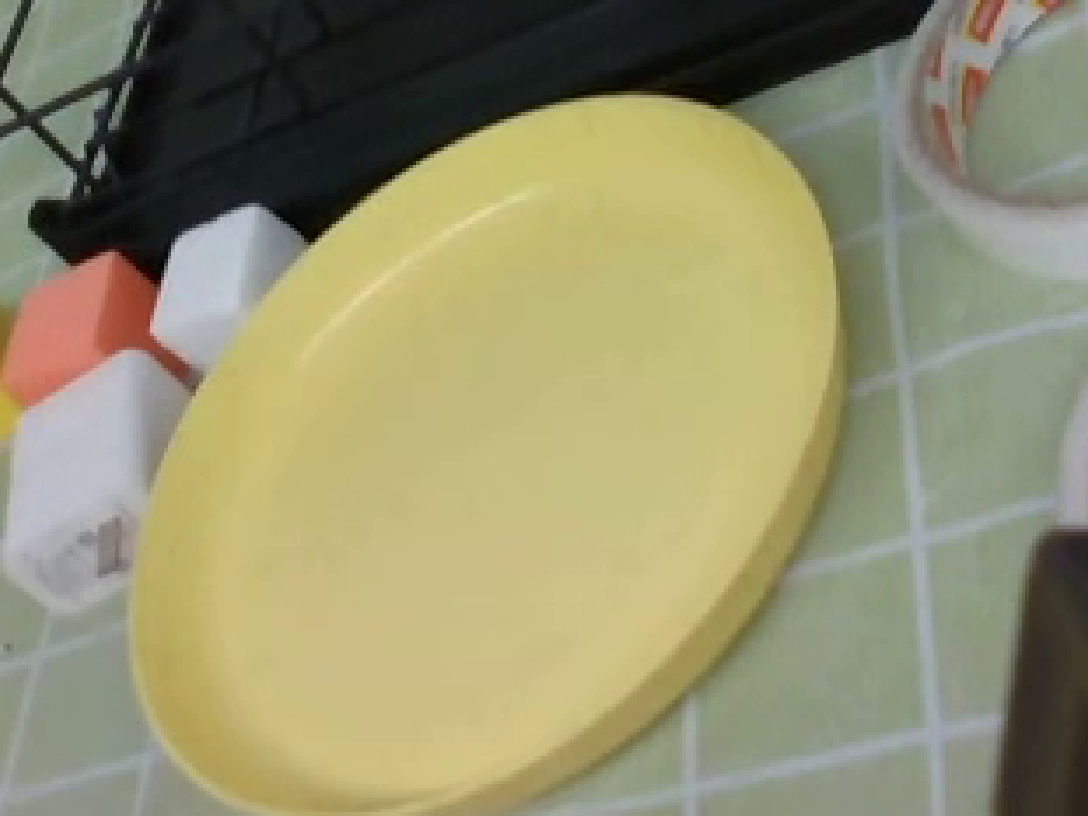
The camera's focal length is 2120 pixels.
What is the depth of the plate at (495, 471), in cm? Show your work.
Real span ~ 18.1 cm
Edge pixels: (191, 776), (795, 172)
Span in pixels = sqrt((795 - 191)**2 + (776 - 172)**2) = 854 px
Distance from the camera = focal length * real span / span in pixels = 2120 * 18.1 / 854 = 44.9 cm
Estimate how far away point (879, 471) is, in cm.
41.0
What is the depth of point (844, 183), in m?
0.47
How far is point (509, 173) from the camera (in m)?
0.53
